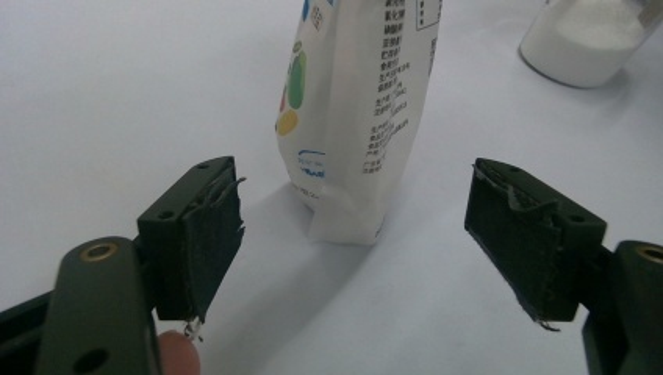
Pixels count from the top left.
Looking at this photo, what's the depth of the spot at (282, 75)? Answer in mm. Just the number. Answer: 233
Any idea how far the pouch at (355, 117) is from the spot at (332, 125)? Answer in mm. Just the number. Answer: 8
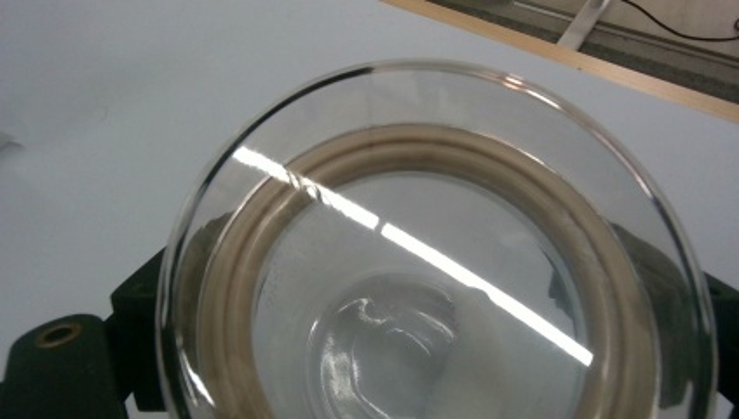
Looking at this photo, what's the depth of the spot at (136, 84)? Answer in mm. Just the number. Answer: 255
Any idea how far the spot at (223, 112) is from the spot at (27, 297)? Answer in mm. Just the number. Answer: 138
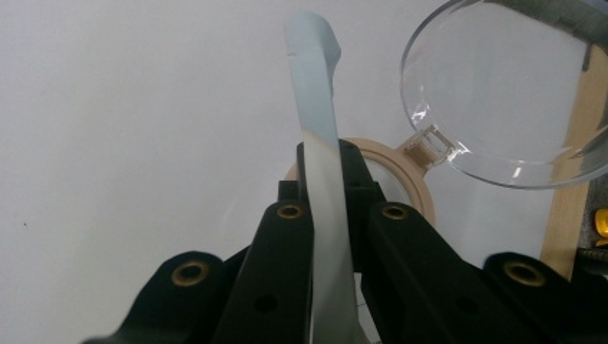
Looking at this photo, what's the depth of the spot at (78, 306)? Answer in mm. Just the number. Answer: 215
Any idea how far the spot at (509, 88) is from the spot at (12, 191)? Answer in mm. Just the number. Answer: 423
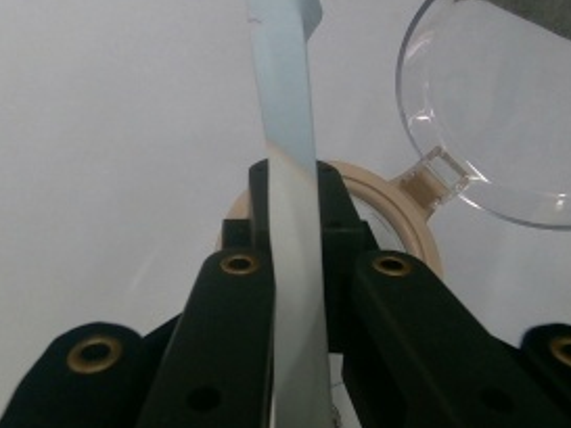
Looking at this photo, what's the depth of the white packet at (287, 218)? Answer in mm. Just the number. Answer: 87
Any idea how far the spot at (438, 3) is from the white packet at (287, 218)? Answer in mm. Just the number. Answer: 82
